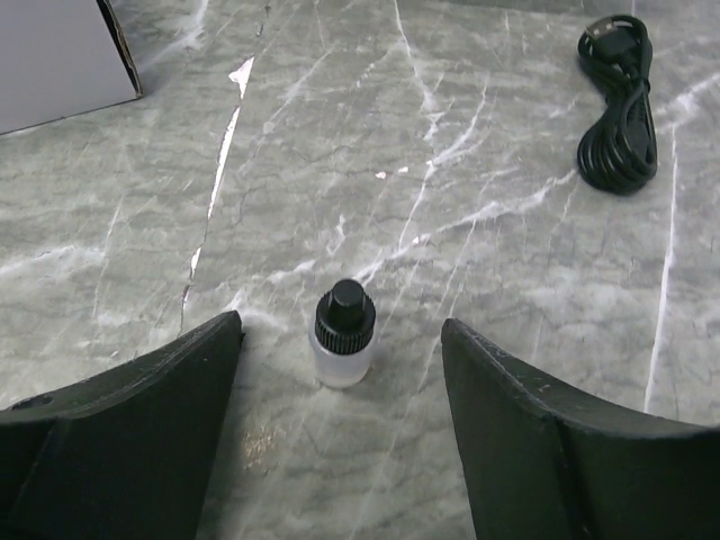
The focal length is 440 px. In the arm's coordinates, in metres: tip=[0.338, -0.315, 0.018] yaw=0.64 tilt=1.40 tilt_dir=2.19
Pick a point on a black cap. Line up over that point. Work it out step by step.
Black cap: at (343, 348)
Spot straight below the gripper: (338, 334)
Gap right in the image ≈ -0.002 m
Gap up in the image ≈ -0.019 m
Image right, in the arm's axes = (cos(yaw), sin(yaw)) = (cos(0.64), sin(0.64)) = (0.802, 0.597)
Image up, in the arm's axes = (-sin(yaw), cos(yaw)) = (-0.597, 0.802)
Move = gap right × image right + gap up × image up = -0.002 × (0.802, 0.597) + (-0.019) × (-0.597, 0.802) = (0.010, -0.016) m
Target = tip + move = (0.338, -0.315) + (0.010, -0.016) = (0.348, -0.331) m
Distance to move = √(0.010² + (-0.016)²) = 0.019 m
Lined up already (within 0.02 m)? 0.019 < 0.02, so yes
